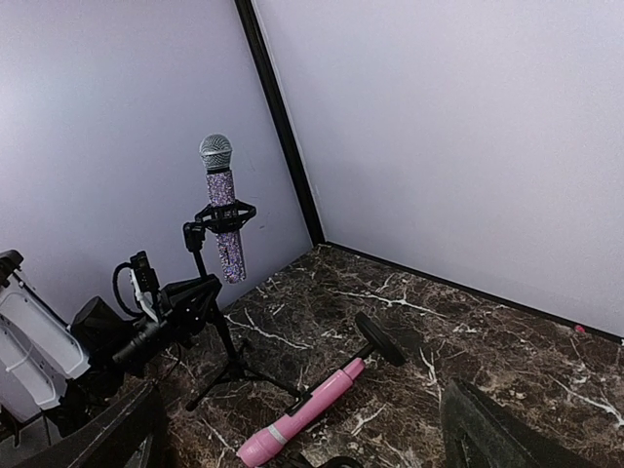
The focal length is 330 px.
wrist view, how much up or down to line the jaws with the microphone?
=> You need 0.2 inches up.
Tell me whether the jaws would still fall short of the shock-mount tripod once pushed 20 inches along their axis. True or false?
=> False.
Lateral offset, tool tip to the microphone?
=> Probably 4.8 inches to the left.
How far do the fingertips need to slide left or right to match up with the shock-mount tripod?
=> My estimate is 4.2 inches to the left.
